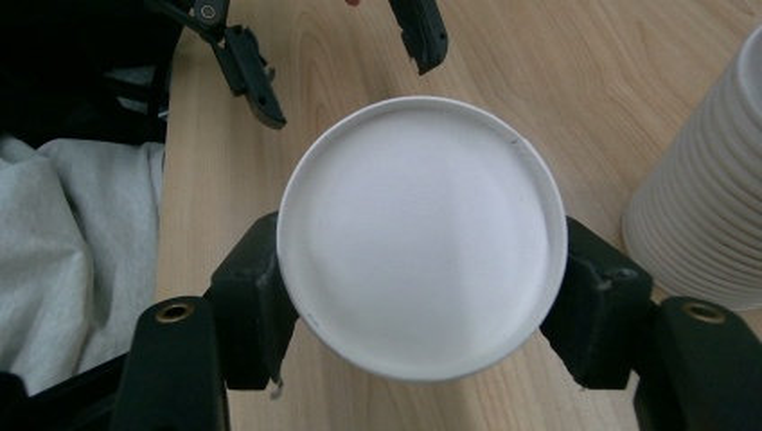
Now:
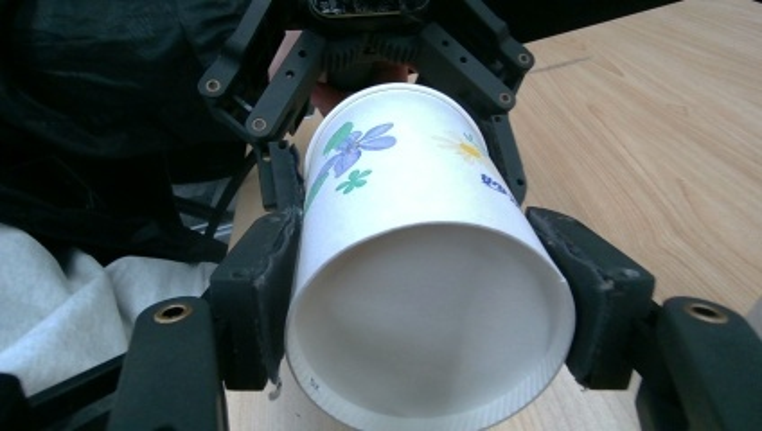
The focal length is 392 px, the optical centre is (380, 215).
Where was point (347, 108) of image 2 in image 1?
out of view
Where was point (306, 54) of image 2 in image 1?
out of view
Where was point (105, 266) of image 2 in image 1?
[36, 149]
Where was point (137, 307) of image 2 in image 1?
[82, 190]
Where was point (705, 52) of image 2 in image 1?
out of view
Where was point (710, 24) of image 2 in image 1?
out of view
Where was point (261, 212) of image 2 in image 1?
[199, 84]
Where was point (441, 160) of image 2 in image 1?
out of view
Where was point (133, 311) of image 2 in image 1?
[79, 194]
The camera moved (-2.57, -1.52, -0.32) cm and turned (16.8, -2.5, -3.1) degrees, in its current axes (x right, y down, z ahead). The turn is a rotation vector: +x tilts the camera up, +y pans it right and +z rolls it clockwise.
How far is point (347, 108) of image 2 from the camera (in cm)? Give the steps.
Match in image 1: out of view, so can't triangulate
Estimated depth ≈ 11.2 cm
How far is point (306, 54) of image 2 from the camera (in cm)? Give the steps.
Match in image 1: out of view, so can't triangulate
Estimated depth ≈ 15.6 cm
